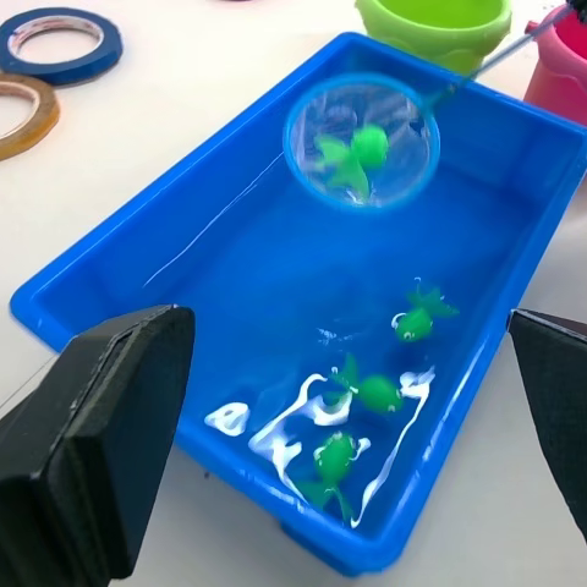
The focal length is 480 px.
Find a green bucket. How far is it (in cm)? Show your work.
Location: (453, 33)
Endpoints: (373, 36), (503, 36)
Apparent span = 503 - 373 = 130 px
True span ≈ 8.6 cm
Distance = focal length * true span / apparent span = 480 * 8.6 / 130 = 31.8 cm
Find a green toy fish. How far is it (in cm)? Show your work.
Location: (368, 149)
Endpoints: (351, 141), (364, 201)
Apparent span = sqrt((364 - 351)^2 + (201 - 141)^2) = 61 px
True span ≈ 3.1 cm
Distance = focal length * true span / apparent span = 480 * 3.1 / 61 = 24.4 cm
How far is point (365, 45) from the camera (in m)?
0.301
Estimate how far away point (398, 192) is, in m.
0.239
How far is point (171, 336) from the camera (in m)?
0.082
